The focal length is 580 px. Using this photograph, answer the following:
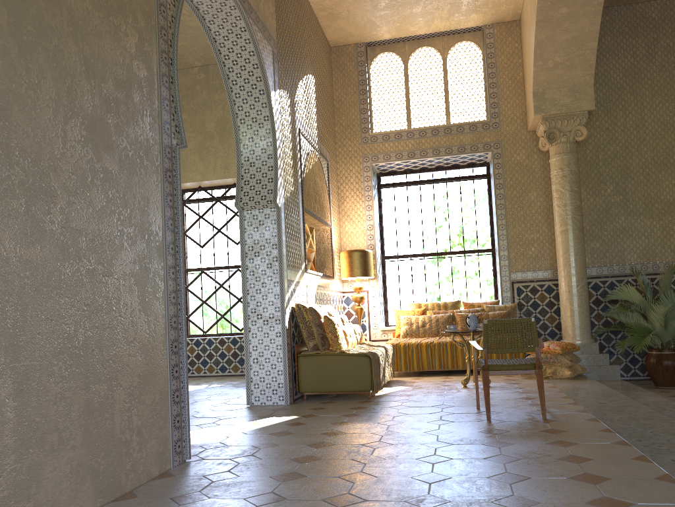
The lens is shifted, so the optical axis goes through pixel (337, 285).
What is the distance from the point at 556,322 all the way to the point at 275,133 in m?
7.72

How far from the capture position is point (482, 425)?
6.71 metres

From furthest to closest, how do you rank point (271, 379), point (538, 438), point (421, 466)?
point (271, 379) → point (538, 438) → point (421, 466)

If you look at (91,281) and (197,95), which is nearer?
(91,281)

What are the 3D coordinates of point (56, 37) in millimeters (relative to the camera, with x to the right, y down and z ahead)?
(-2004, -1767, 4161)

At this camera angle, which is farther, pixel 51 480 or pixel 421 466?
pixel 421 466

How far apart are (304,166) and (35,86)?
7.31 meters

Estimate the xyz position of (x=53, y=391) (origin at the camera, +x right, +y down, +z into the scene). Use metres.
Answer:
(-1.90, 0.70, 3.91)

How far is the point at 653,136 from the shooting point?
12830 millimetres

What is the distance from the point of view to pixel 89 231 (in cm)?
440

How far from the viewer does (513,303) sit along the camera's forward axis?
522 inches

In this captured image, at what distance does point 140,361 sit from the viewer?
16.4 ft

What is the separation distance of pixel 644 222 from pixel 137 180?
37.5ft

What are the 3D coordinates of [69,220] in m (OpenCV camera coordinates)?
(-1.92, -0.47, 4.18)

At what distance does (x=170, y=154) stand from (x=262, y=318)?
395cm

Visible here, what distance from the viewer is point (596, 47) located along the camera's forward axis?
1160cm

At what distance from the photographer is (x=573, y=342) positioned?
39.6 ft

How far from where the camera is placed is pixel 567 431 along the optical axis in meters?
6.18

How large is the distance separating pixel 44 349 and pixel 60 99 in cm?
178

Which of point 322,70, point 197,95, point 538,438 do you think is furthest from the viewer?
point 197,95

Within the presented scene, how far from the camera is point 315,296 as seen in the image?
11.3m

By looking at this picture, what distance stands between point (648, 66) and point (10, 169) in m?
13.5

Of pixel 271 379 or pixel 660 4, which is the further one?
pixel 660 4
